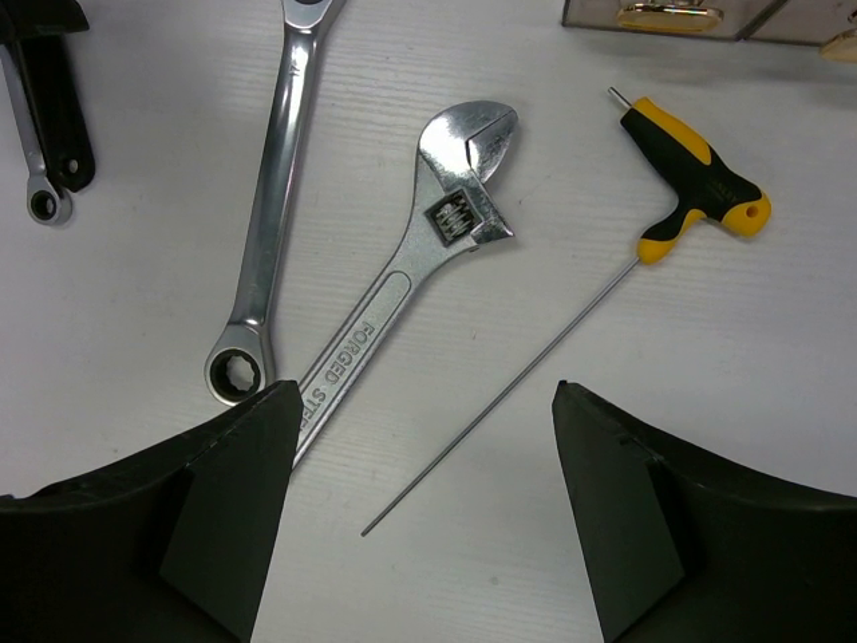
Question: Viewing the camera frame through a mirror by mistake, on which side of the gripper would the yellow-black T-handle driver at pixel (713, 193) seem to be, right or left?
Answer: left

Question: Which side of the spanner at pixel (465, 141), right or left in the camera view, faces away from the yellow-black T-handle driver at pixel (713, 193)?
Answer: left

